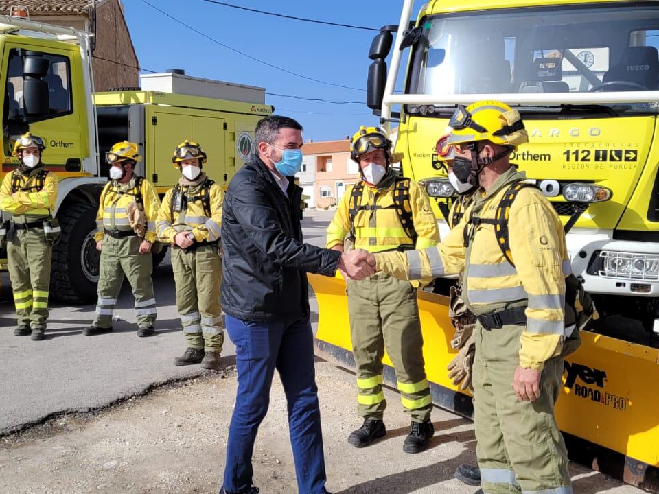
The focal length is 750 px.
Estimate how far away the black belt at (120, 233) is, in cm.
695.3
